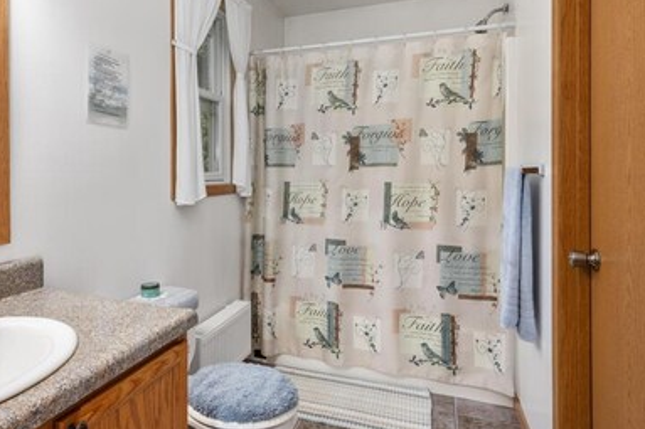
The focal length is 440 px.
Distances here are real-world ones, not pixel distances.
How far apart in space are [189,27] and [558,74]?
1.46 metres

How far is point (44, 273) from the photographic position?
48.7 inches

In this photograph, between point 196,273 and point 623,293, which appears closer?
point 623,293

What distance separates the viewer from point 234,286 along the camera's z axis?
2.60 metres

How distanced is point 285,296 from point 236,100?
1214 millimetres

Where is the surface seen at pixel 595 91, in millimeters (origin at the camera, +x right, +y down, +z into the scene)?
(799, -378, 1456)

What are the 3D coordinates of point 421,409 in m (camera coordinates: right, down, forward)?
(0.46, 0.96, 2.35)

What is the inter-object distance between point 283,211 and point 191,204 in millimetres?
754

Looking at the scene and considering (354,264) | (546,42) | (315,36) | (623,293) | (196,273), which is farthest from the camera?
(315,36)

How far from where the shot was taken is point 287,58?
2.59 meters

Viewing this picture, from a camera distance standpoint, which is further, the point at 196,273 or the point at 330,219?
the point at 330,219

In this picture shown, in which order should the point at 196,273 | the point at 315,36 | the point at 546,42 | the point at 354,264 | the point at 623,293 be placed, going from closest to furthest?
the point at 623,293 < the point at 546,42 < the point at 196,273 < the point at 354,264 < the point at 315,36

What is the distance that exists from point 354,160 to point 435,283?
0.78 metres

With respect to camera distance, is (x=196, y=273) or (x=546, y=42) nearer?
(x=546, y=42)

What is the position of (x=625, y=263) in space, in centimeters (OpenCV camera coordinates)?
(74, 12, 125)

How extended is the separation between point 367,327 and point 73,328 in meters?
1.89

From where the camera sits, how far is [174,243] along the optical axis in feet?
6.37

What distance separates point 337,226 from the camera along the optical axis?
258 cm

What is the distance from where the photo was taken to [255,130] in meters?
2.67

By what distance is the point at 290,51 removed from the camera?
255 cm

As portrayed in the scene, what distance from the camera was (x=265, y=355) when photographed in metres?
2.75

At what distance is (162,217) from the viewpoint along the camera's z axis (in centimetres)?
184

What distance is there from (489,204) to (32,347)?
2.11m
